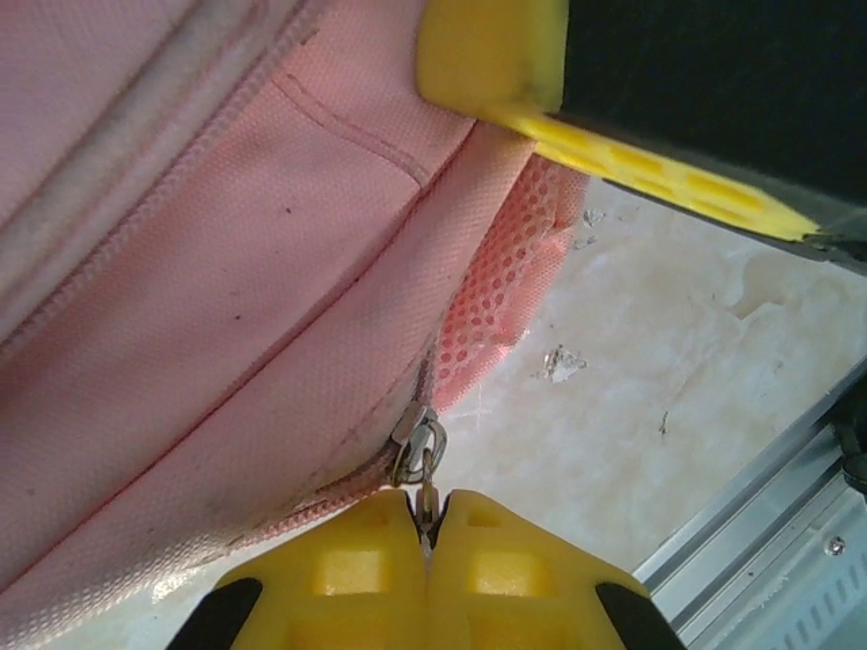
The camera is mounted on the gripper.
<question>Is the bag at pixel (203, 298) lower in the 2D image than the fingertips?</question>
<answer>no</answer>
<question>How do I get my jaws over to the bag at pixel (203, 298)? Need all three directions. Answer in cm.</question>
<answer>3.3 centimeters left / 4.2 centimeters up / 0.3 centimeters forward</answer>
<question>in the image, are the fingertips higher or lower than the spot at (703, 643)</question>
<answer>higher</answer>
